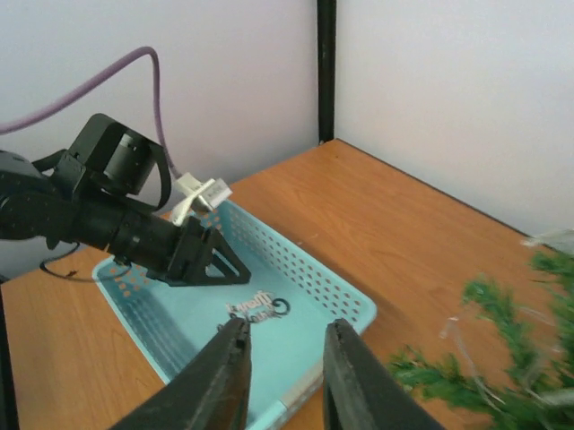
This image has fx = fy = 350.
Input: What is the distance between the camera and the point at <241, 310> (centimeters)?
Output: 47.9 centimeters.
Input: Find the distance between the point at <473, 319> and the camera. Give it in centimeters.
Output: The depth is 45.0 centimeters.
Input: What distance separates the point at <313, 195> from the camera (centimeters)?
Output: Maybe 66.9 centimeters.
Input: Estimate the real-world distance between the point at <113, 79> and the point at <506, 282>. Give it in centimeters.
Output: It's about 66.4 centimeters.
